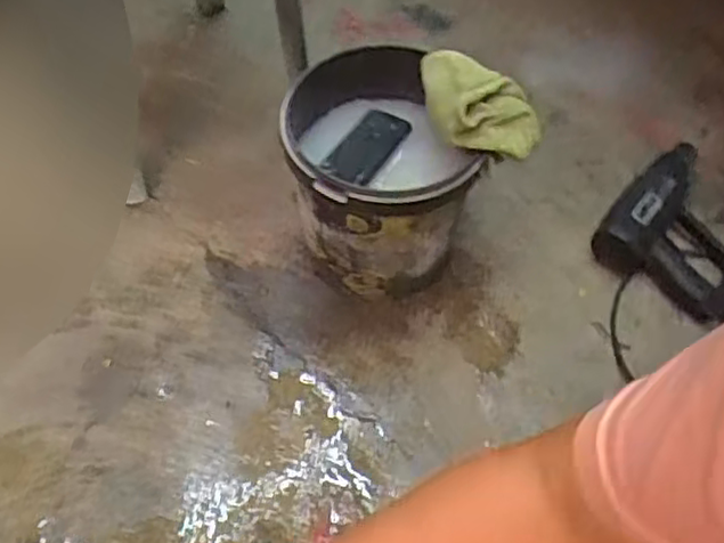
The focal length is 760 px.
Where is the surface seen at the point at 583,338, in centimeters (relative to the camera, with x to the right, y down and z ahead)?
(27.7, 8.3, 95.6)

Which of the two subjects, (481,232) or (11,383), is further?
(481,232)

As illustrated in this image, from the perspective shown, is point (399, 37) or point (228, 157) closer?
point (228, 157)

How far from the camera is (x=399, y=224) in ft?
2.691

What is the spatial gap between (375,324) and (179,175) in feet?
1.151

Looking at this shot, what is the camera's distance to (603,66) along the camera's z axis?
118.8 cm

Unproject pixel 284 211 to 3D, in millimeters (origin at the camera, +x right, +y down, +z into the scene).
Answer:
(-108, -83, 1051)

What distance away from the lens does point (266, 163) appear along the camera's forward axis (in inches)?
42.00

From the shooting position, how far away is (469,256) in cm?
100.1

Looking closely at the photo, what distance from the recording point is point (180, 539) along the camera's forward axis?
803mm

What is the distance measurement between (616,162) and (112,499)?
0.886 meters

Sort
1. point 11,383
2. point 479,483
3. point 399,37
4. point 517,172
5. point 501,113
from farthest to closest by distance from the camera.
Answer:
point 399,37
point 517,172
point 11,383
point 501,113
point 479,483

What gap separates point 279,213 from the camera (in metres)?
1.050

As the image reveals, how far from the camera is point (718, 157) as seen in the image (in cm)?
109.2

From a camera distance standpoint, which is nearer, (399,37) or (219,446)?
(219,446)

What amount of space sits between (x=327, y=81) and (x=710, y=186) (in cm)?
57.8

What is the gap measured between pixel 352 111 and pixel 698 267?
0.501 m

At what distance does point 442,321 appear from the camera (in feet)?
3.214

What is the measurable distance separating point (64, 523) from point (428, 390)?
43.7 cm

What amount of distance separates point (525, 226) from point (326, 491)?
48.2cm

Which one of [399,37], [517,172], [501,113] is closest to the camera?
[501,113]

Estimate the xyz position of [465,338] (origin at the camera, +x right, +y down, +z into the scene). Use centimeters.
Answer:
(13.2, 8.5, 97.1)

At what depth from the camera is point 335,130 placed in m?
0.934
